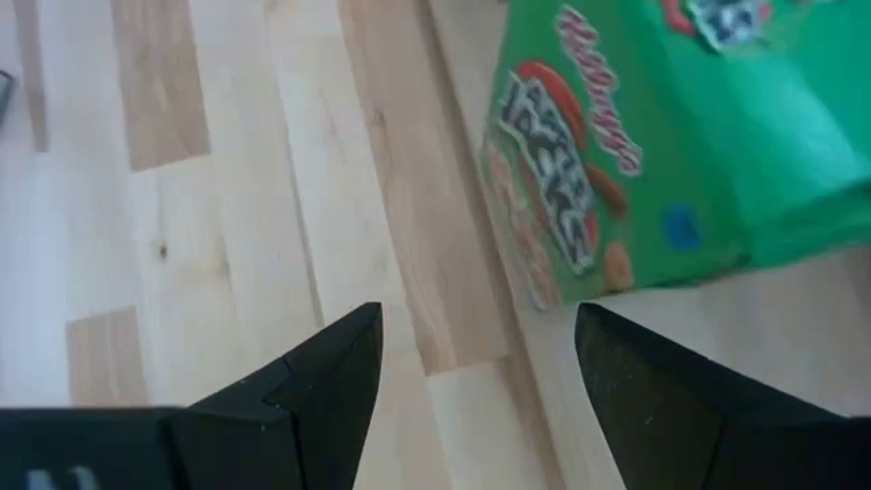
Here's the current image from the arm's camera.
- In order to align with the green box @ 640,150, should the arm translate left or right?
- Right.
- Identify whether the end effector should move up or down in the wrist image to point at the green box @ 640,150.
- Up.
